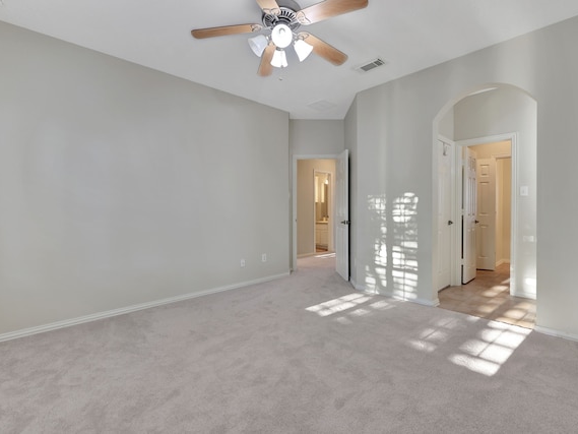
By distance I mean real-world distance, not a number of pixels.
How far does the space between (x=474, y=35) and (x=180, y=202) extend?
354 cm

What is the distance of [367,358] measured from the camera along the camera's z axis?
224 cm

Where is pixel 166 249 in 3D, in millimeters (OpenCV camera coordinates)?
(-1478, 391, 3573)

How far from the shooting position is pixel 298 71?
344 centimetres

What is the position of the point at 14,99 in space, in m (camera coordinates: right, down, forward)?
(-2.42, -1.04, 2.62)

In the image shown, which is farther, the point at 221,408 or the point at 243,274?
the point at 243,274

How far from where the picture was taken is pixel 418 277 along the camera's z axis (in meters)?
3.55

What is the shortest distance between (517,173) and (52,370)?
206 inches

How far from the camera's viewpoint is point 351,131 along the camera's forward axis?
14.8 feet

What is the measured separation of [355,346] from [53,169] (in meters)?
3.17

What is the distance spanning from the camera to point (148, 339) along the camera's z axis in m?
2.58

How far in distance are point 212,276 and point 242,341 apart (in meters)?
1.63

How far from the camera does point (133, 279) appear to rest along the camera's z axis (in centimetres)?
332

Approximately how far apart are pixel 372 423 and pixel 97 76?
3.77m

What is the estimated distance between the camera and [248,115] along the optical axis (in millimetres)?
4394

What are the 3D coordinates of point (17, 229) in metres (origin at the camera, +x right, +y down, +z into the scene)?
(-2.42, 0.11, 2.65)

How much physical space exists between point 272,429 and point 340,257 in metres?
3.62

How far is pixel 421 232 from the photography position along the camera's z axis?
3525 mm

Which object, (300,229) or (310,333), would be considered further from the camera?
(300,229)

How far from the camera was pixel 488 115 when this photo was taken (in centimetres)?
408

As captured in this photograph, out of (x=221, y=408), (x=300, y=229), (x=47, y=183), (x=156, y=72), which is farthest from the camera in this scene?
(x=300, y=229)

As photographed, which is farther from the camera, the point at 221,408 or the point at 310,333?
the point at 310,333

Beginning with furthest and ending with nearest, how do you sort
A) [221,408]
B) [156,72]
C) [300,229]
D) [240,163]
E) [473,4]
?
[300,229] > [240,163] > [156,72] > [473,4] > [221,408]
